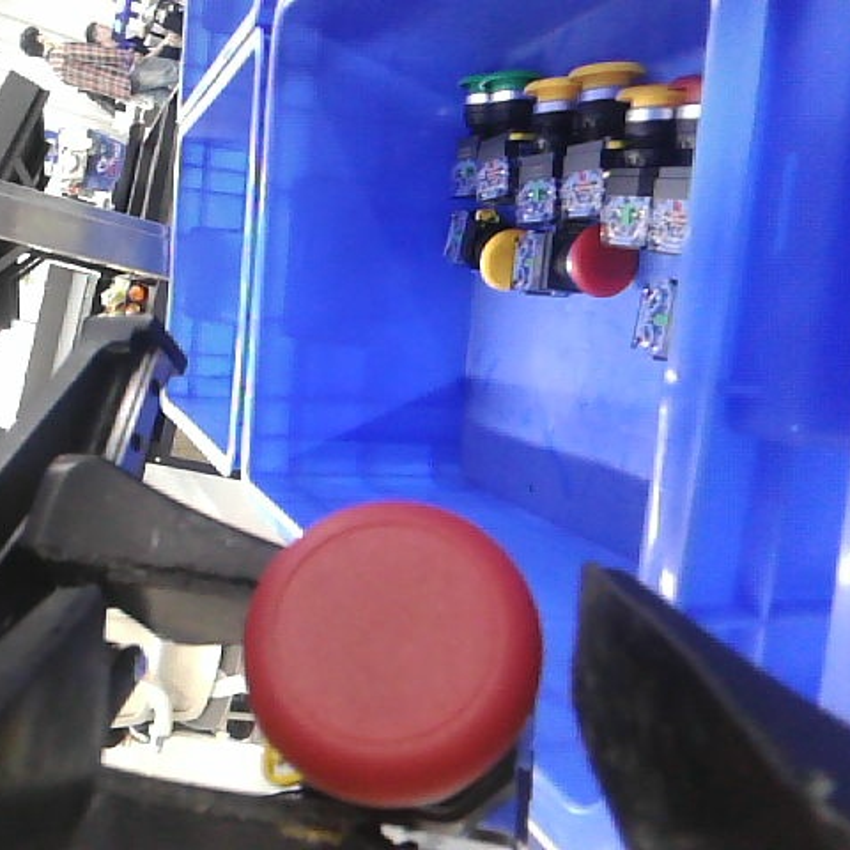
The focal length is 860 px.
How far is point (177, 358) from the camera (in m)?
0.23
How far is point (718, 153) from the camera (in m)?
0.18
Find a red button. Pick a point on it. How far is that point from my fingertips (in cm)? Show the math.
Where the fingertips would meet: pixel (339, 642), depth ≈ 11.7 cm
Red button: pixel (395, 647), depth ≈ 9.0 cm
Forward = object depth - fingertip depth = 9.0 - 11.7 = -2.7 cm
Right of the fingertips ≈ 0.6 cm
Down from the fingertips ≈ -0.7 cm
Total distance = √(forward² + right² + down²) = √((-2.7)² + 0.6² + (-0.7)²) = 2.9 cm
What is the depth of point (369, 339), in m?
0.56
